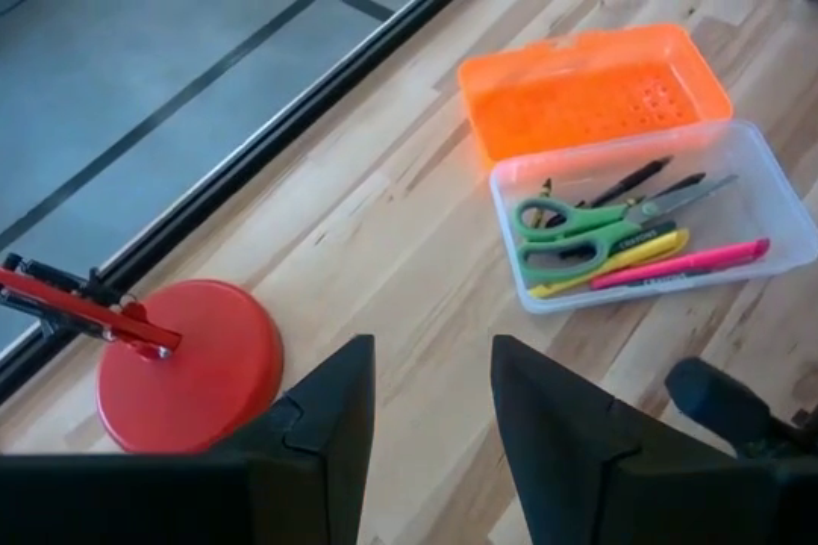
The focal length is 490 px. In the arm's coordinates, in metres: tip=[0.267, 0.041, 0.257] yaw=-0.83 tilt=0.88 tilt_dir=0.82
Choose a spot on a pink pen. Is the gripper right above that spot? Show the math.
Pink pen: at (729, 256)
Where the gripper would land: (448, 498)
Offset right in the image ≈ 0.224 m
Offset up in the image ≈ 0.164 m
Image right, in the arm's axes = (cos(yaw), sin(yaw)) = (cos(-0.83), sin(-0.83)) = (0.675, -0.738)
Image up, in the arm's axes = (-sin(yaw), cos(yaw)) = (0.738, 0.675)
Move = offset right × image right + offset up × image up = 0.224 × (0.675, -0.738) + 0.164 × (0.738, 0.675) = (0.272, -0.055) m
Target = tip + move = (0.267, 0.041) + (0.272, -0.055) = (0.539, -0.014) m
Length of the move = √(0.272² + (-0.055)²) = 0.278 m
Lined up (within 0.02 m)? 0.278 ≥ 0.02, so no
